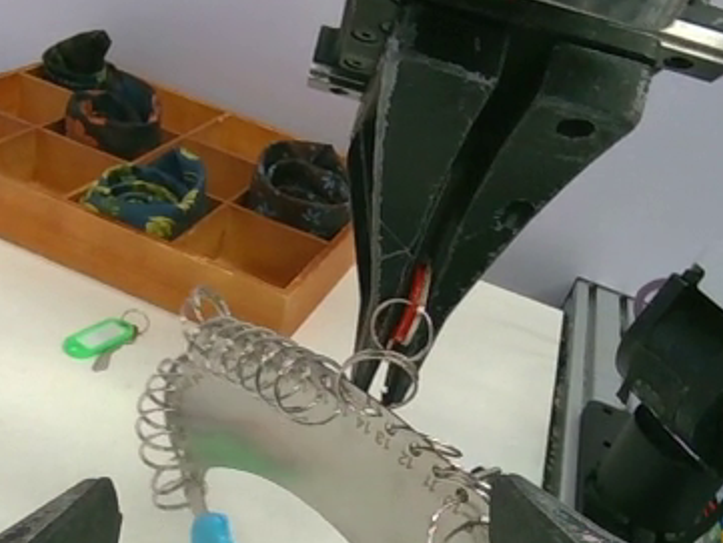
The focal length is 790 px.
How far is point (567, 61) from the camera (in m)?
0.152
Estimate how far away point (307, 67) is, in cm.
70.0
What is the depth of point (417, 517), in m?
0.214
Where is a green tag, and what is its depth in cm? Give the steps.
Pixel: (111, 333)
Edges: (66, 352), (131, 325)
Size in pixels = √((131 - 66)² + (352 - 325)²) = 70 px
Real size ≈ 4.6 cm
Distance from the camera = focal length × real size / size in pixels = 790 × 4.6 / 70 = 51.9 cm
